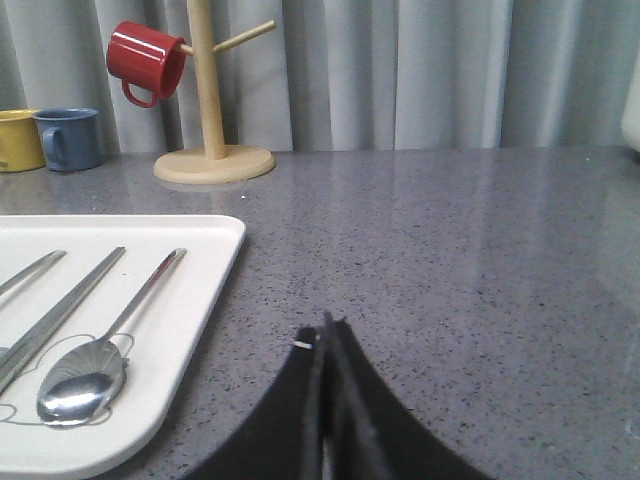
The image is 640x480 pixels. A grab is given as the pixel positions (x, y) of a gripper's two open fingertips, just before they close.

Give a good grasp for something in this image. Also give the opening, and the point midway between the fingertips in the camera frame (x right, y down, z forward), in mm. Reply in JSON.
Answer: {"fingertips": [[76, 337], [155, 345]], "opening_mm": 49, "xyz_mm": [-114, 64, 280]}

